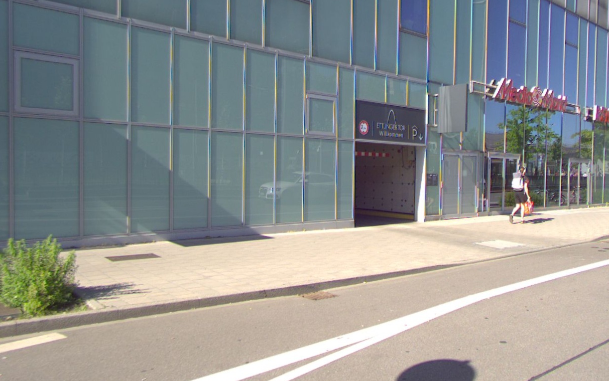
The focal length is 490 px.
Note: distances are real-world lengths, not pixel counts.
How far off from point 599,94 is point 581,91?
2.21 meters

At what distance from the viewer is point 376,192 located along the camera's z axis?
19131 millimetres

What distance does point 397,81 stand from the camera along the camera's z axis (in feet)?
50.8

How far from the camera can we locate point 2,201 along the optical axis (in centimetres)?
938

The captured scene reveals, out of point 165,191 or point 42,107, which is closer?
point 42,107

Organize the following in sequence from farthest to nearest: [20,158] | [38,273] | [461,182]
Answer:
[461,182], [20,158], [38,273]

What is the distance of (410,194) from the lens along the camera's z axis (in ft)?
58.1

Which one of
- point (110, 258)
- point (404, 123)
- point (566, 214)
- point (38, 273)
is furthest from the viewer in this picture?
point (566, 214)

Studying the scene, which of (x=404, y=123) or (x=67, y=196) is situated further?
(x=404, y=123)

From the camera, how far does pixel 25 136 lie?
9.55m

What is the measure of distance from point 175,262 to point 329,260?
2.79m

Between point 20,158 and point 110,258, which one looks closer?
point 110,258

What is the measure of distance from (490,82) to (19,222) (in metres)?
15.9

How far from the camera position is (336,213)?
14.2m

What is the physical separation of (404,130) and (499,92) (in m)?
5.35

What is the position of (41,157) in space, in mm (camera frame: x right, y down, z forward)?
(-4989, -606, 9713)

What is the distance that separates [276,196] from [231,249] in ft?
10.0

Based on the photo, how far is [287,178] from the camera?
43.0ft

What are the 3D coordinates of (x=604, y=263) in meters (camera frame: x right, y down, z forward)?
(6.05, 1.40, 9.63)

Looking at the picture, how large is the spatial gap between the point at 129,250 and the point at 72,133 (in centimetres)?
250

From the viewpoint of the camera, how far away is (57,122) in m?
9.85

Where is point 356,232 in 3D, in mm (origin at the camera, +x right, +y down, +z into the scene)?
(1408, 1084, 13190)

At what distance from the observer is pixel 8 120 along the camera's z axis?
30.7 ft
